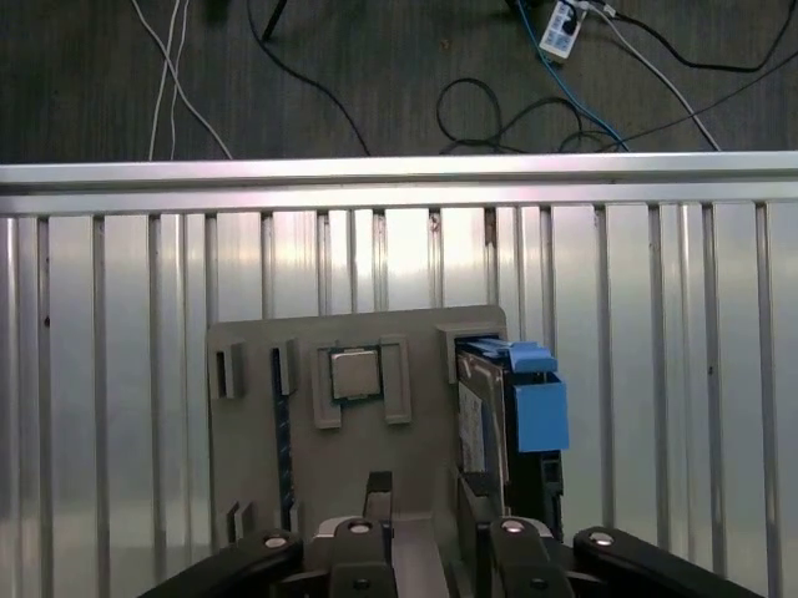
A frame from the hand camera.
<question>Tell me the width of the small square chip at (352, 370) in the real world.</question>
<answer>3.3 cm</answer>
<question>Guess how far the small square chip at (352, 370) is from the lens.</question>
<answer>33.4 cm</answer>
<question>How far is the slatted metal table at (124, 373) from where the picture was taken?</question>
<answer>34.9 cm</answer>
